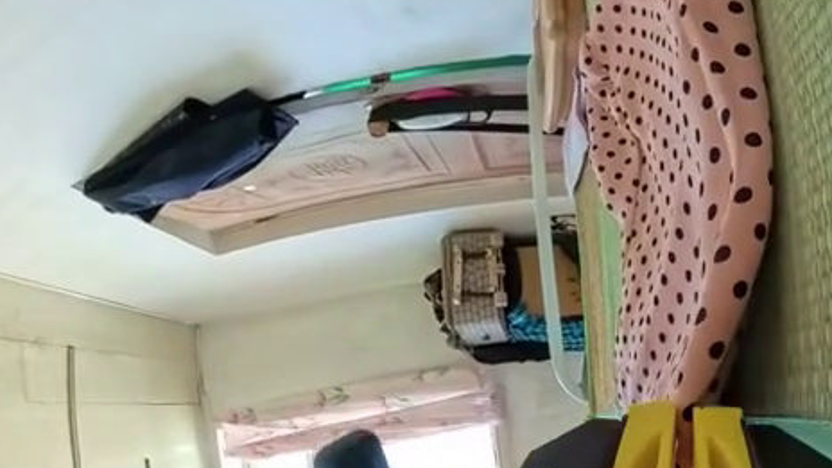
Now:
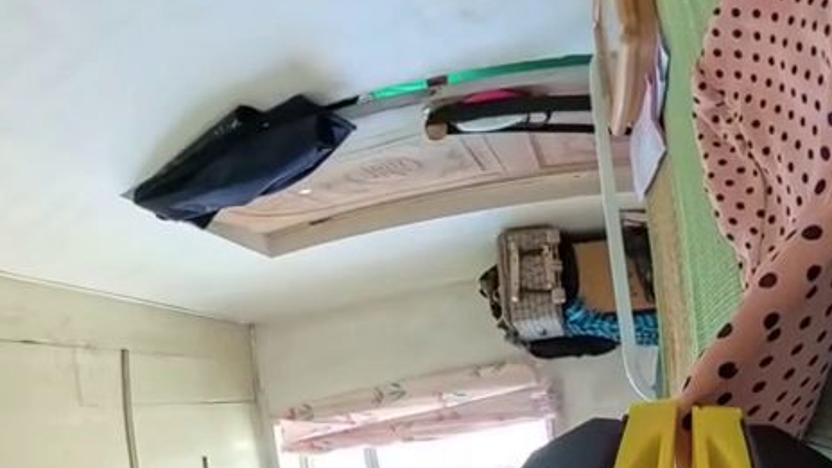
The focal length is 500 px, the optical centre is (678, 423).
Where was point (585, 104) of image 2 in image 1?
[523, 104]
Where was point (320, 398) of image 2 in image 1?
[263, 402]
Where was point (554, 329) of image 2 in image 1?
[497, 333]
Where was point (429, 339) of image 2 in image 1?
[373, 343]
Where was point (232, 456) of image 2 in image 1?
[174, 459]
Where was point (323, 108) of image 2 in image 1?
[268, 102]
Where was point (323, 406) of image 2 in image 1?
[266, 409]
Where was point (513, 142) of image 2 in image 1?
[457, 142]
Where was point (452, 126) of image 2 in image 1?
[394, 124]
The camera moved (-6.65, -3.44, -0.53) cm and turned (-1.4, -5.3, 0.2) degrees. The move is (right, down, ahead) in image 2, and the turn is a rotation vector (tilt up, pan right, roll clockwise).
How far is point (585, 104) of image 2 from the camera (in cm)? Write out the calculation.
In image 1: (523, 104)
Lens distortion: too large to triangulate
Estimated depth ≈ 126.1 cm
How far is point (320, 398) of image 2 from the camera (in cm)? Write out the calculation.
In image 1: (263, 402)
Lens distortion: too large to triangulate
Estimated depth ≈ 294.3 cm
